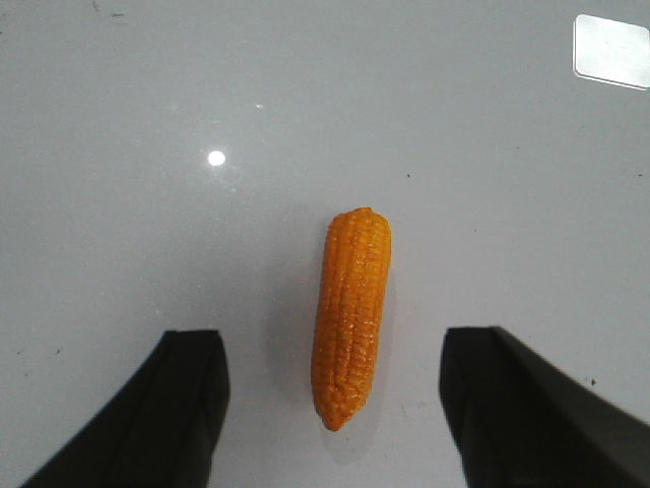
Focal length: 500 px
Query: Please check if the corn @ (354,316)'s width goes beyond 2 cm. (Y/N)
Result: Y.
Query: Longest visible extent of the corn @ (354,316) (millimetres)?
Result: About 137 mm.
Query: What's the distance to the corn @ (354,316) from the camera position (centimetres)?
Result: About 29.6 cm.
